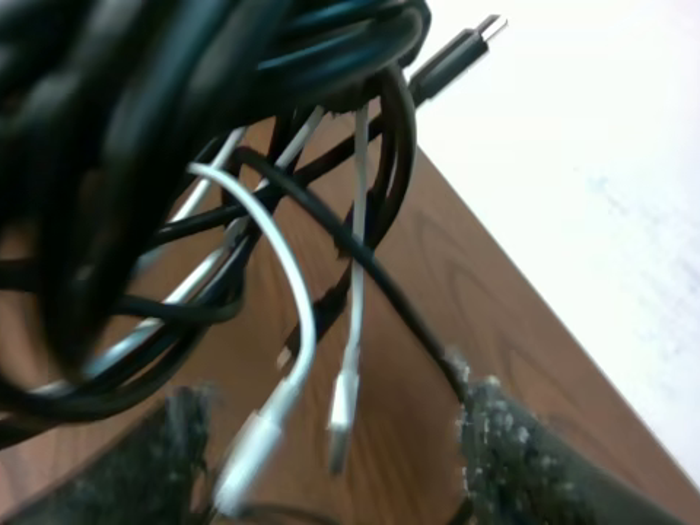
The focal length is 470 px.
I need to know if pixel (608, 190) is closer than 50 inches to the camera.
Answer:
yes
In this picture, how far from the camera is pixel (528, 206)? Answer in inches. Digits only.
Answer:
24.0
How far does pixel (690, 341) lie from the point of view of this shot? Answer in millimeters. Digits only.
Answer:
463
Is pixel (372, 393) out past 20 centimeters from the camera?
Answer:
yes
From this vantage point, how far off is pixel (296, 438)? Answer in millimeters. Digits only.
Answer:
365
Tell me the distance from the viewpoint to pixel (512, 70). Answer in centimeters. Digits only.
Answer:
61.7
